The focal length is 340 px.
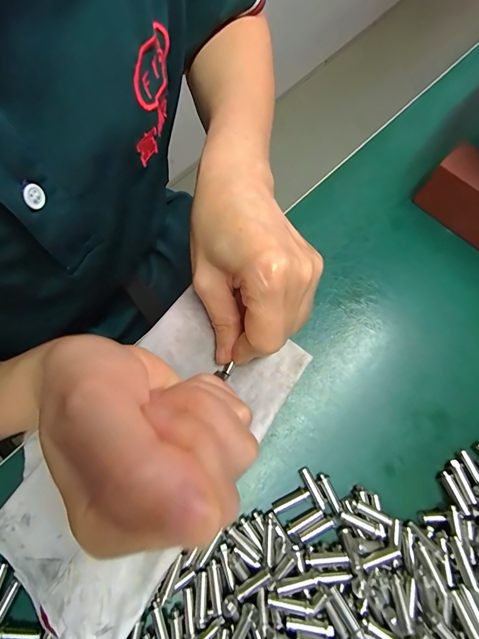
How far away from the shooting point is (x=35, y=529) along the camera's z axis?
0.563 ft

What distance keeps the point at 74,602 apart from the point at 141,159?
0.749 feet

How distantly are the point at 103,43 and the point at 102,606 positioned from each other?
253mm

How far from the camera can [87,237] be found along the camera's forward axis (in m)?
0.195

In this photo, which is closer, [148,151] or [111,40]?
[111,40]

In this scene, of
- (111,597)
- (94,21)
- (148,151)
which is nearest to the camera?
(94,21)

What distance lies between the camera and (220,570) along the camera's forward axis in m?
0.167

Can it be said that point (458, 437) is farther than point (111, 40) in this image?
Yes

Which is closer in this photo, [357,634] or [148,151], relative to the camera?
[357,634]

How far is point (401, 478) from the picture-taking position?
0.617 feet

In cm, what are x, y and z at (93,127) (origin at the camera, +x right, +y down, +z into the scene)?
(-6.8, -9.0, 15.7)

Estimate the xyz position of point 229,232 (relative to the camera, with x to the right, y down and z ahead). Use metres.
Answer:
(-0.005, -0.043, 0.165)

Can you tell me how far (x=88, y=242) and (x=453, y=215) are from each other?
0.240 m

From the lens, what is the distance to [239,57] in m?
0.247

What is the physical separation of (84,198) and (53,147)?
0.030m

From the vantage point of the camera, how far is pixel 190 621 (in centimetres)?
15.9

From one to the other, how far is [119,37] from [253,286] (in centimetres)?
12.3

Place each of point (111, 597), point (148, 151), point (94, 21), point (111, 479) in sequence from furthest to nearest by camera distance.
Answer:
1. point (148, 151)
2. point (111, 597)
3. point (94, 21)
4. point (111, 479)

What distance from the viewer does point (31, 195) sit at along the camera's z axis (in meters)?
0.148

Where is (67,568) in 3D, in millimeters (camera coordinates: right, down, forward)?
(-84, 122, 164)

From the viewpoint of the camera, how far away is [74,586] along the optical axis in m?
0.161

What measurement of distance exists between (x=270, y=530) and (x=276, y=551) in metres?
0.011

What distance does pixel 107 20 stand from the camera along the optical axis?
0.139m
